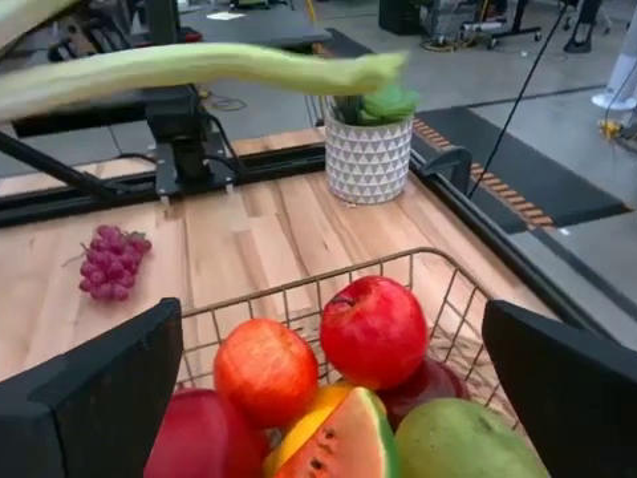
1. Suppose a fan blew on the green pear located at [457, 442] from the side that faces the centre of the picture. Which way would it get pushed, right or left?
Right.
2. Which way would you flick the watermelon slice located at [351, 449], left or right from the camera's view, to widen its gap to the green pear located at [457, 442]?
Left.
